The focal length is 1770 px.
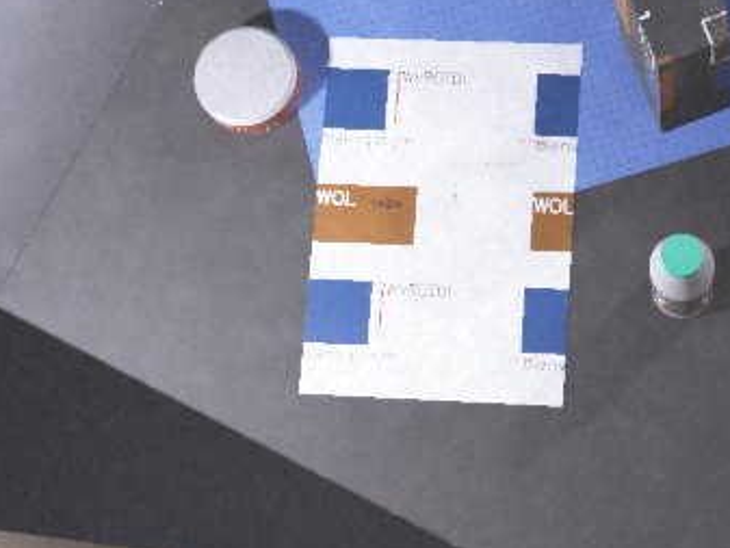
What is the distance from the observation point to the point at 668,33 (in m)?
1.242

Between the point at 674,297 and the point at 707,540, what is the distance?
195 millimetres

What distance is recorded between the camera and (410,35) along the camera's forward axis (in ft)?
4.809

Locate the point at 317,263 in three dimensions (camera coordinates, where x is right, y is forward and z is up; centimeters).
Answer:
(-3.8, 144.2, 0.9)

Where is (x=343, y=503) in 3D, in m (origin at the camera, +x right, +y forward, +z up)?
(-0.027, 2.295, -0.294)

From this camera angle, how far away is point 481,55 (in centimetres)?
145.1

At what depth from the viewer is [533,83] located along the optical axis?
143.9 centimetres

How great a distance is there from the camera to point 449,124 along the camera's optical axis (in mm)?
1445

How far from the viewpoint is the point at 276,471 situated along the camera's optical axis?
91.27 inches

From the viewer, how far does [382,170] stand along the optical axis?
1448 millimetres

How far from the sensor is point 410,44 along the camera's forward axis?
1.464 meters
